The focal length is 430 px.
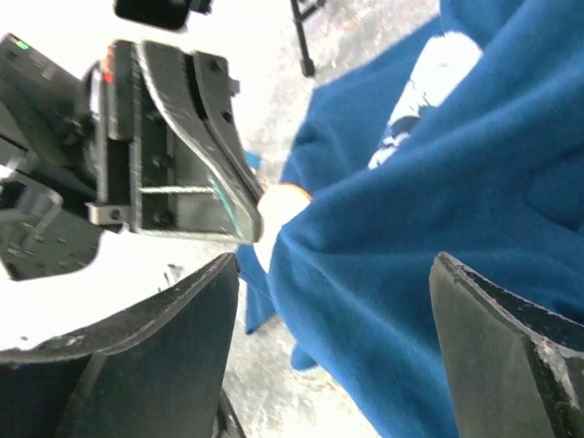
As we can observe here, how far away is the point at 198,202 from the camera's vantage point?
21.8cm

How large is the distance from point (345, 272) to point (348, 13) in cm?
42.2

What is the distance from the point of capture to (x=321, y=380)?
341 millimetres

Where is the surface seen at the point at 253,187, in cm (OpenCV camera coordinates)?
(-1.7, -1.4, 19.8)

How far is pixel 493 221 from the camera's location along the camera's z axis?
0.174 meters

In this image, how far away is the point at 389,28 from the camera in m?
0.408

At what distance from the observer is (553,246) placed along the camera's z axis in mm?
169

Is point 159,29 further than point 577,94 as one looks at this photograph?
Yes

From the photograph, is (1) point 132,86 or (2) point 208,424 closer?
(2) point 208,424

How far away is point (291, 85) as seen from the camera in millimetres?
568

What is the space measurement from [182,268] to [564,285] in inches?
25.09

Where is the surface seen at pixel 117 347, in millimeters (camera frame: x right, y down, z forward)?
(-29, 21, 75)

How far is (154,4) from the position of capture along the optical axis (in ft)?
0.783

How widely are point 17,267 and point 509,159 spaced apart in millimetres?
325

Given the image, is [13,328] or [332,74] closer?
[332,74]

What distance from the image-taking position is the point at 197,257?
2.233 ft

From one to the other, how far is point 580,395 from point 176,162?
8.34 inches

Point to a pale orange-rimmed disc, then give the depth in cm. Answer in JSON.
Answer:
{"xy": [282, 206], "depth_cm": 17.8}
